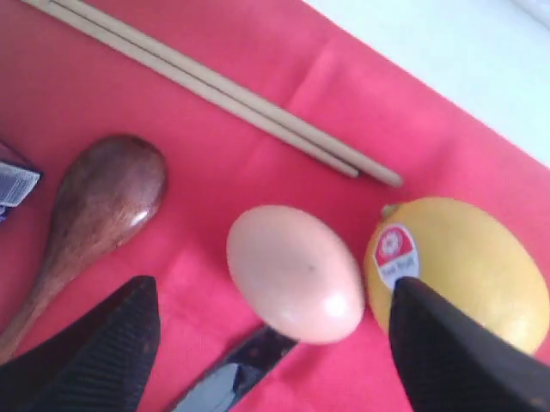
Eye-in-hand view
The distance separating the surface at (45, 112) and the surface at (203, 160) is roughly 0.071 m.
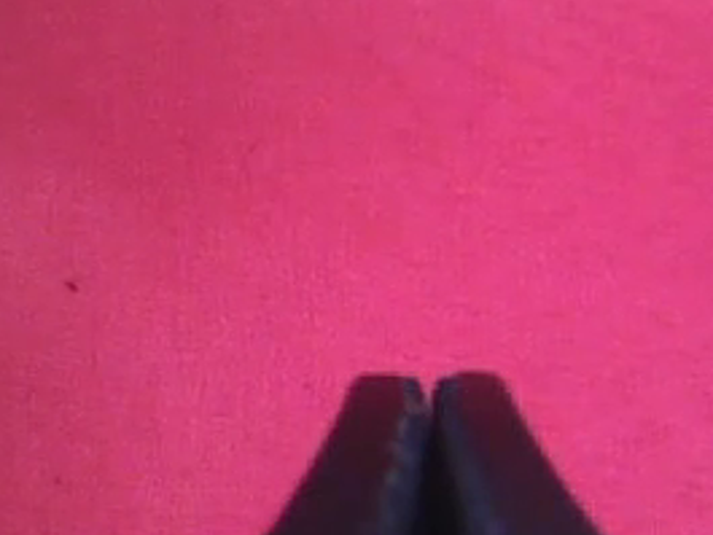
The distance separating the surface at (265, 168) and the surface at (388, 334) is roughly 0.026 m.
